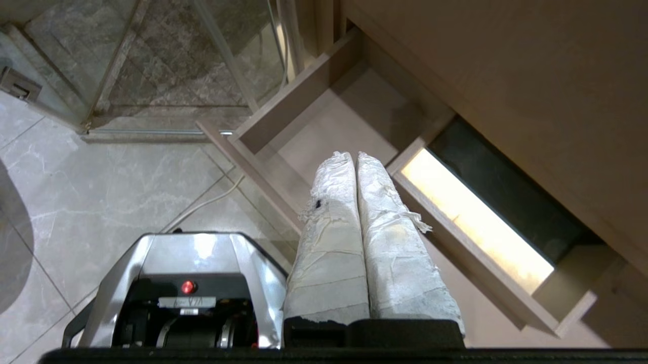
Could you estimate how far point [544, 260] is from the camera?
Maybe 77.0 cm.

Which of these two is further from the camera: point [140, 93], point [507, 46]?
That's point [140, 93].

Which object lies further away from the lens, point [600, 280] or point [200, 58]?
Point [200, 58], it's more distant.

